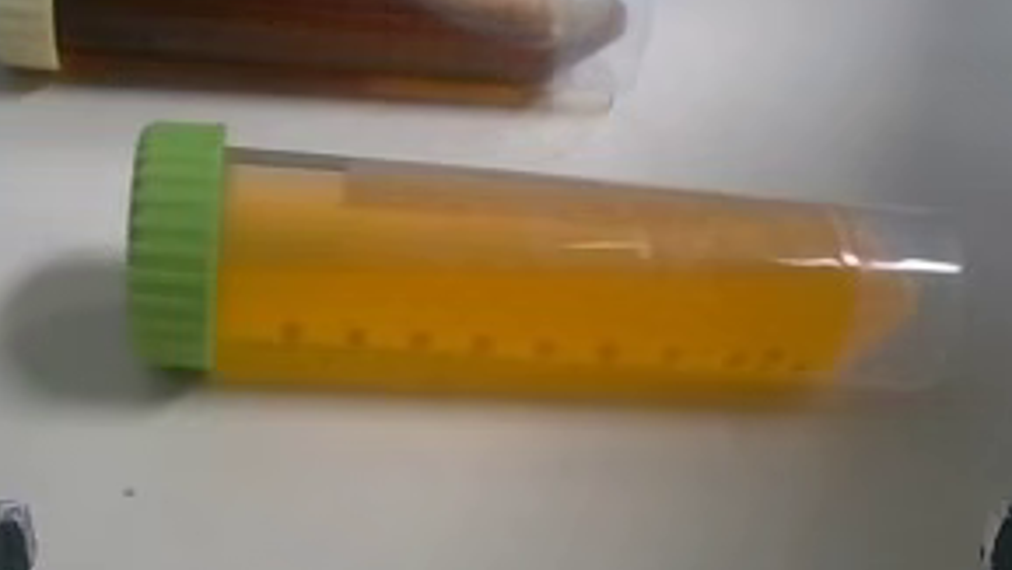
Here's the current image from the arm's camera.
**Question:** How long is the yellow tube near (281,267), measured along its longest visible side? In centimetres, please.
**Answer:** 12.1

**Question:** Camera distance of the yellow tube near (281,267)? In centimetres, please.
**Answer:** 18.7

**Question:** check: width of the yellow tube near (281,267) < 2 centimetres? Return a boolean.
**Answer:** false

